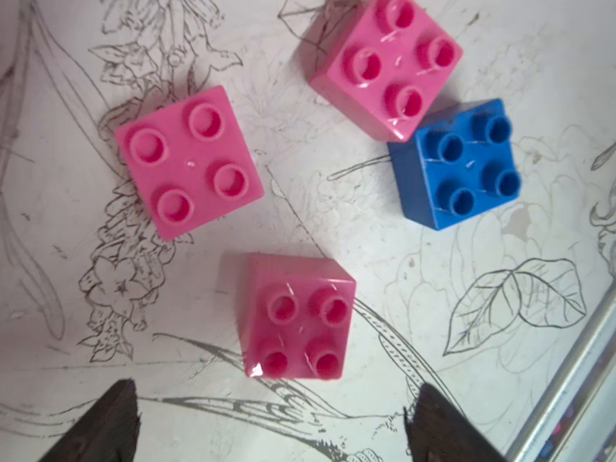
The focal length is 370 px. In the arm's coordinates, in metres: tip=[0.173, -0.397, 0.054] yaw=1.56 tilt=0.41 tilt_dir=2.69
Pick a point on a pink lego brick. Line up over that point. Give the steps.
Pink lego brick: at (182, 148)
Where the gripper would land: (267, 367)
Error right in the image ≈ -0.023 m
Error up in the image ≈ 0.062 m
Image right, in the arm's axes = (cos(yaw), sin(yaw)) = (cos(1.56), sin(1.56)) = (0.011, 1.000)
Image up, in the arm's axes = (-sin(yaw), cos(yaw)) = (-1.000, 0.011)
Move = error right × image right + error up × image up = -0.023 × (0.011, 1.000) + 0.062 × (-1.000, 0.011) = (-0.062, -0.022) m
Target = tip + move = (0.173, -0.397) + (-0.062, -0.022) = (0.111, -0.419) m
Length of the move = √((-0.062)² + (-0.022)²) = 0.066 m
Lined up to begin with (within 0.02 m)? 0.066 ≥ 0.02, so no
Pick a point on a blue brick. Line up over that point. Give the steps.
Blue brick: at (453, 166)
Where the gripper would land: (267, 367)
Error right in the image ≈ 0.060 m
Error up in the image ≈ 0.057 m
Image right, in the arm's axes = (cos(yaw), sin(yaw)) = (cos(1.56), sin(1.56)) = (0.011, 1.000)
Image up, in the arm's axes = (-sin(yaw), cos(yaw)) = (-1.000, 0.011)
Move = error right × image right + error up × image up = 0.060 × (0.011, 1.000) + 0.057 × (-1.000, 0.011) = (-0.056, 0.061) m
Target = tip + move = (0.173, -0.397) + (-0.056, 0.061) = (0.117, -0.336) m
Length of the move = √((-0.056)² + 0.061²) = 0.083 m
Lined up to begin with (within 0.02 m)? 0.083 ≥ 0.02, so no
